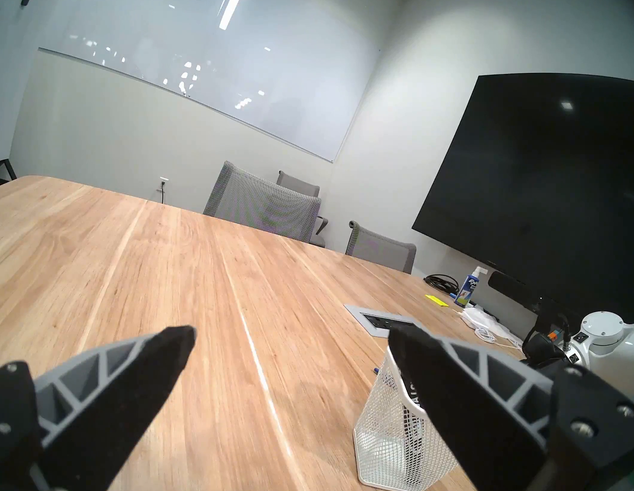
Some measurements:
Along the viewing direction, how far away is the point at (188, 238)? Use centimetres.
65.2 centimetres
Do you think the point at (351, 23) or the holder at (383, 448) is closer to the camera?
the holder at (383, 448)
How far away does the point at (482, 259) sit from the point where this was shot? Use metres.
1.300 metres
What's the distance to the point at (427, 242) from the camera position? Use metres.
1.751 metres
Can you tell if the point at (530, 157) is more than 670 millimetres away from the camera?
yes
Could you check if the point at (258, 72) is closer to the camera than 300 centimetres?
yes
